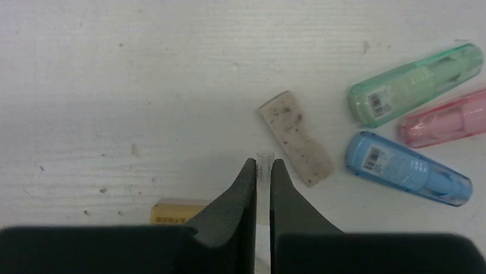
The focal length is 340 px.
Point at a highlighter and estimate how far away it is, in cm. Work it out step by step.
Location: (400, 90)
Endpoints: (352, 111), (483, 56)
Span in pixels = sqrt((483 - 352)^2 + (111 - 56)^2) = 142 px
Actual span ≈ 8.7 cm
Distance = focal length * actual span / span in pixels = 340 * 8.7 / 142 = 20.8 cm
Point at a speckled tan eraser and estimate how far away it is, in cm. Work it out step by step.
Location: (282, 114)
Endpoints: (273, 99), (323, 178)
Span in pixels = sqrt((323 - 273)^2 + (178 - 99)^2) = 93 px
Actual span ≈ 5.3 cm
Distance = focal length * actual span / span in pixels = 340 * 5.3 / 93 = 19.4 cm
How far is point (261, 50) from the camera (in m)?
0.19
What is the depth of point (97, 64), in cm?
17.7
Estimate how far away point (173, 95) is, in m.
0.18
